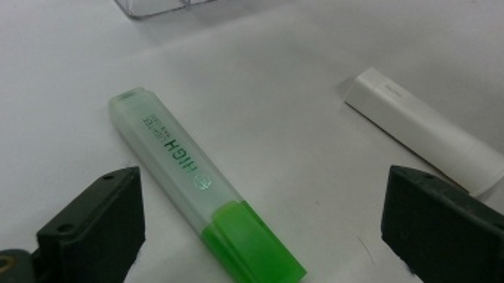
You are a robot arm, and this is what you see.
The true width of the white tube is twenty-four millimetres.
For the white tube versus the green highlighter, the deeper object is the white tube.
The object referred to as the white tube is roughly one hundred two millimetres long.
